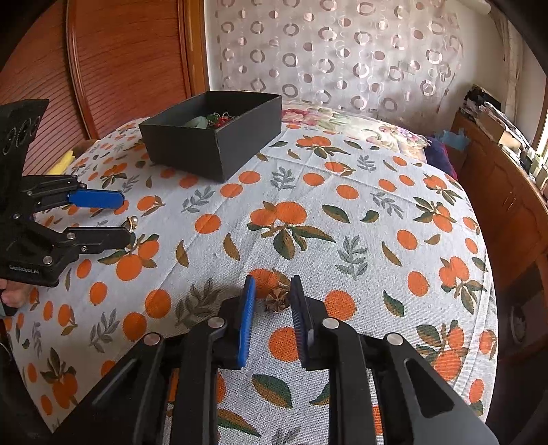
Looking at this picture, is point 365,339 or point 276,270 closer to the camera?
point 365,339

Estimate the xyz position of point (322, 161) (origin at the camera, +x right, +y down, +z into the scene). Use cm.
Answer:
(5.5, -7.7, 22.1)

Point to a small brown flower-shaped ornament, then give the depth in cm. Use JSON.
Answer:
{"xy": [276, 301], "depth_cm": 12.4}

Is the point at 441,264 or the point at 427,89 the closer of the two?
the point at 441,264

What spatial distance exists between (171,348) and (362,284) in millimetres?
119

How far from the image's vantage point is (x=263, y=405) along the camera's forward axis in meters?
0.08

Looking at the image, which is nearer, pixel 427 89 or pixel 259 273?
pixel 259 273

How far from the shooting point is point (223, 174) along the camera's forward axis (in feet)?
0.61

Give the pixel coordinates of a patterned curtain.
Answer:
(343, 54)

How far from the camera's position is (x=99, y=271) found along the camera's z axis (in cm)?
13.1

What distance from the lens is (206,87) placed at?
5.965 ft

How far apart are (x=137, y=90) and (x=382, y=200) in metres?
1.15

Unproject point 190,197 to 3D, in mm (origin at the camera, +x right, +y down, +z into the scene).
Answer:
(-76, -31, 184)

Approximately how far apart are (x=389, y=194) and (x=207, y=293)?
187 millimetres

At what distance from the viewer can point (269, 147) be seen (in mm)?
240

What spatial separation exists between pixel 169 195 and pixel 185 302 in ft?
0.37

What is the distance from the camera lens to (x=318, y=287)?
0.13 m

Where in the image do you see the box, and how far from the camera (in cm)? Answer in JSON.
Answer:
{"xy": [216, 133], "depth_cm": 15.2}

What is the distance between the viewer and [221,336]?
0.235ft

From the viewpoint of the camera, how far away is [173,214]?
0.17 m
